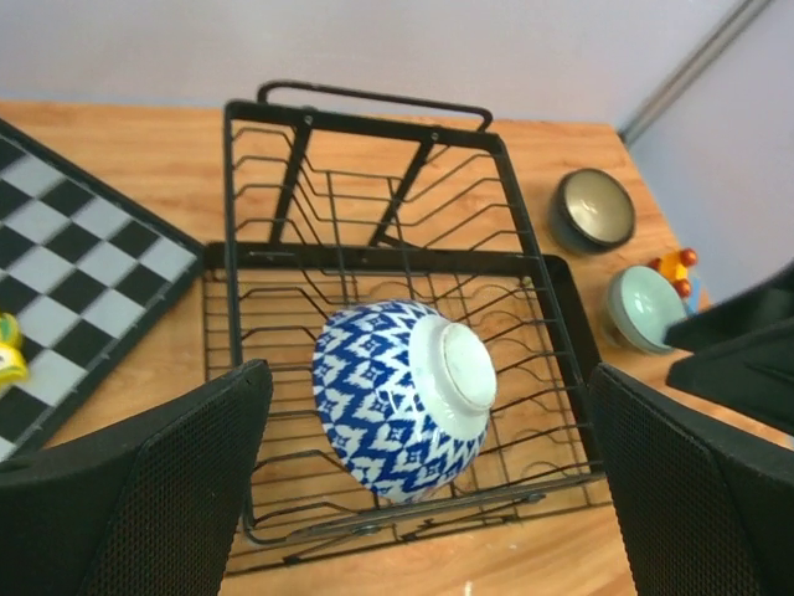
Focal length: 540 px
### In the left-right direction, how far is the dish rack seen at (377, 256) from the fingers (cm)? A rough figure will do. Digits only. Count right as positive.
-6

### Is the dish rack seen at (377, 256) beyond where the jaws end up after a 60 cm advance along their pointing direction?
nope

